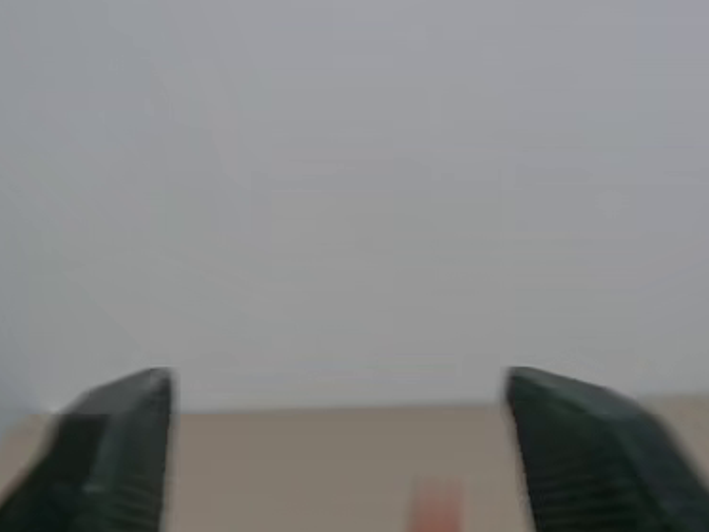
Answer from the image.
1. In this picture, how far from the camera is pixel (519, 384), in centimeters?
Approximately 9.9 centimeters.
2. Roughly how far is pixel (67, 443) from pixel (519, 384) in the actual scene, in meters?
Approximately 0.057 meters.
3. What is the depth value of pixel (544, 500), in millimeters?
Approximately 90 millimeters.
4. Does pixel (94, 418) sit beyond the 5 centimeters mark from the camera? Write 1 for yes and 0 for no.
1
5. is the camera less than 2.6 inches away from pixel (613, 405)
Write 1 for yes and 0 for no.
0
